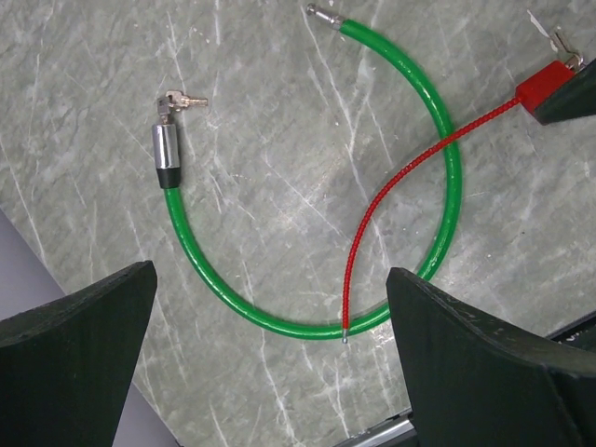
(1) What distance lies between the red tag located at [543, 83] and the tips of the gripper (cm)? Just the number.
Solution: 25.3
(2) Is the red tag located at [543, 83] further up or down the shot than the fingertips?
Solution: up
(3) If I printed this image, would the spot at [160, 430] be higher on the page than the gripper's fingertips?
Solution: no
